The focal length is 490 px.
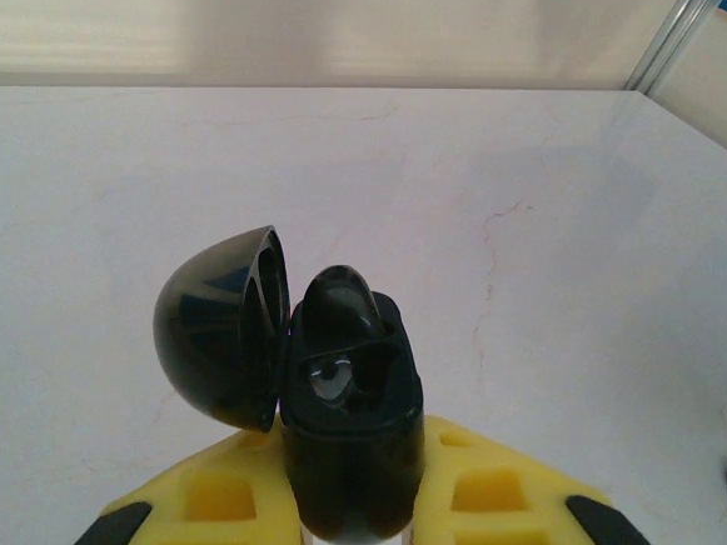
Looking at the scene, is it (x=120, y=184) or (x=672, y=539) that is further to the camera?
(x=120, y=184)

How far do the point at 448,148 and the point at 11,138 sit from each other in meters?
0.375

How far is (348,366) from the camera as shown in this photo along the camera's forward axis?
0.077 meters

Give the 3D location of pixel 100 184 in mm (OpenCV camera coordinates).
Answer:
(-187, -63, 343)

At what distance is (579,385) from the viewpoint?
31.4cm

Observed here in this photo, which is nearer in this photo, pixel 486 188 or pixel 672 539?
pixel 672 539

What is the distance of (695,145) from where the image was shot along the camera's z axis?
64.9 centimetres

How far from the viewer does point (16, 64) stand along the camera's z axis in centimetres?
41.6

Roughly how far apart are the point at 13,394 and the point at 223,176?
21.0 centimetres

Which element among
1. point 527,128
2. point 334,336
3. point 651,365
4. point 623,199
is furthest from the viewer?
point 527,128

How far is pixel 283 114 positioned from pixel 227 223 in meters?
0.169

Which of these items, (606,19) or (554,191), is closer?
(554,191)

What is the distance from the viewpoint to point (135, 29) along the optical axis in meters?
0.437

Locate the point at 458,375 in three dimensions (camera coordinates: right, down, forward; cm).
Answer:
(5.7, 6.2, 29.8)

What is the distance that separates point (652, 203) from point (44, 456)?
1.811ft

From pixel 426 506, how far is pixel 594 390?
11.40 inches

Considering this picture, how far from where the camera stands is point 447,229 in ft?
1.307

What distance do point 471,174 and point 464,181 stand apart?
1.9cm

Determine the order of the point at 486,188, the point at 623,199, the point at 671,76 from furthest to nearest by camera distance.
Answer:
the point at 671,76 → the point at 623,199 → the point at 486,188

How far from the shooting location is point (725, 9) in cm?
69.1

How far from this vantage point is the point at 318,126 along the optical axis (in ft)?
1.528

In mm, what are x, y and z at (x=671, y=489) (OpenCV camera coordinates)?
(170, 120, 276)

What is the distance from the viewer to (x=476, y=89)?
617mm
